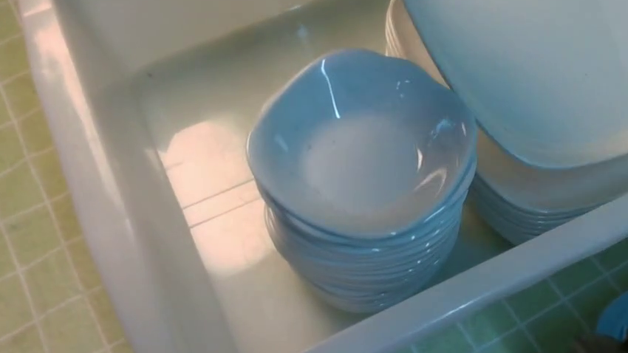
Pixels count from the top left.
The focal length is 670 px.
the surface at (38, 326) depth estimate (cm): 54
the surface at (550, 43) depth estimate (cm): 46
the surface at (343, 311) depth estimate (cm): 51
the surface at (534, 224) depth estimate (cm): 45
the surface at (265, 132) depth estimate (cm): 42
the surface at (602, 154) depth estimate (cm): 44
